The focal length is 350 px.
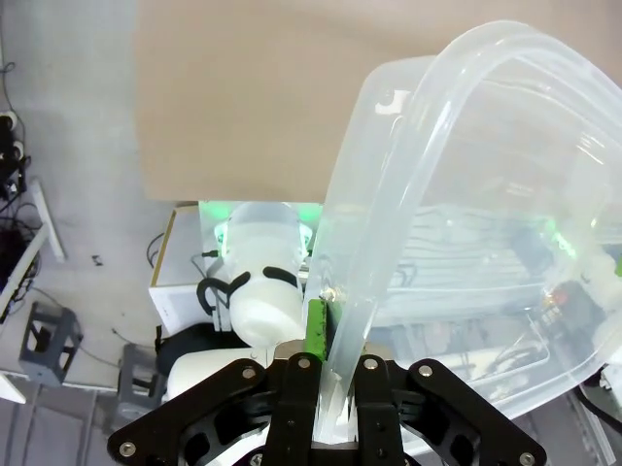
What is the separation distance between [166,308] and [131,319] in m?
1.01

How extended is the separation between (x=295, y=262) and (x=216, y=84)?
31.3cm

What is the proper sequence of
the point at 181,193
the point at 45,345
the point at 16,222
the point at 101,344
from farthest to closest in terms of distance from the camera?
the point at 101,344, the point at 45,345, the point at 16,222, the point at 181,193

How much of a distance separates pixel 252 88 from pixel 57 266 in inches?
71.07

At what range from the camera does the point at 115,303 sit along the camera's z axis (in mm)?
1813

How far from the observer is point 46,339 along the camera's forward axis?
1710 mm

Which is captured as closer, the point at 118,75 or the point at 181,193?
the point at 181,193

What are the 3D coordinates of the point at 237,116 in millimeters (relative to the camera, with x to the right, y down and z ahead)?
(-88, -145, 399)

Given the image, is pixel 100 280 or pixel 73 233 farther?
pixel 100 280

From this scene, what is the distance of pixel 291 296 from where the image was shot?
489mm

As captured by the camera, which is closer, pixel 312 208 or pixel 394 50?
pixel 394 50

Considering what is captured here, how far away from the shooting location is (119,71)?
1.05 meters

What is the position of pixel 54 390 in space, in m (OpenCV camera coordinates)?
(-2.362, 1.410, 2.412)

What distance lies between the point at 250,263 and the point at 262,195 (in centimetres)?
11.2

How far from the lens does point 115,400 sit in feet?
8.15

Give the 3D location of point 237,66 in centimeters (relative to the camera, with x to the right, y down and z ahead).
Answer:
(-8.3, -19.4, 36.0)

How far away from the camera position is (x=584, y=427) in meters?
2.21

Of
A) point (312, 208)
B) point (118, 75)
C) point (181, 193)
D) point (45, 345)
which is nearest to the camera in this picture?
point (181, 193)

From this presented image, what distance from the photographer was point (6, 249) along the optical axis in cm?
126.5

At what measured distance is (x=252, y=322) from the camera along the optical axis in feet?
1.52

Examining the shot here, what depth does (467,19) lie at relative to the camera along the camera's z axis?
341mm

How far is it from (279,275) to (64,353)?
224.1 cm

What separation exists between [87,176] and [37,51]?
23.47 inches
